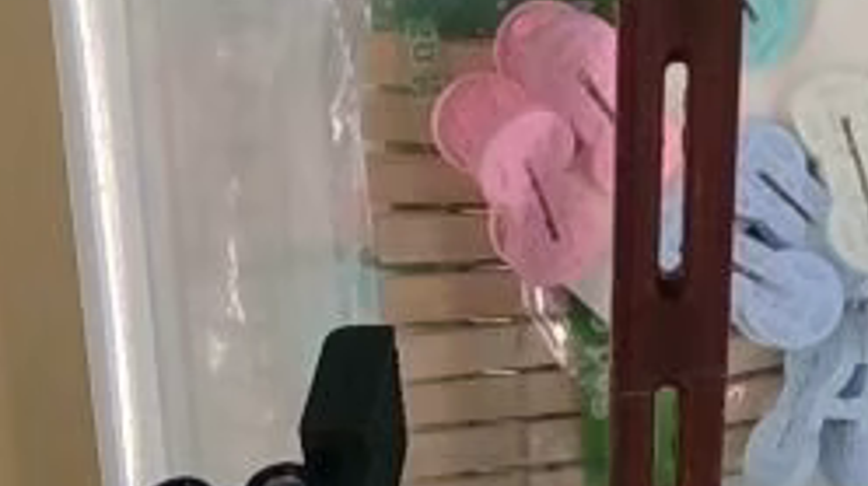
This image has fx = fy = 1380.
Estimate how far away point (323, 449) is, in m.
0.164
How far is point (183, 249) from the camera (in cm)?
34.8
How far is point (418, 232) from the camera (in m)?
0.341
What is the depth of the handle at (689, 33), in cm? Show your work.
True size ≈ 1.8 cm
Endpoints: (616, 31), (738, 35)
Apparent size = √((738 - 616)² + (35 - 31)²) = 122 px
Depth = focal length × true size / apparent size = 1380 × 1.8 / 122 = 20.4 cm
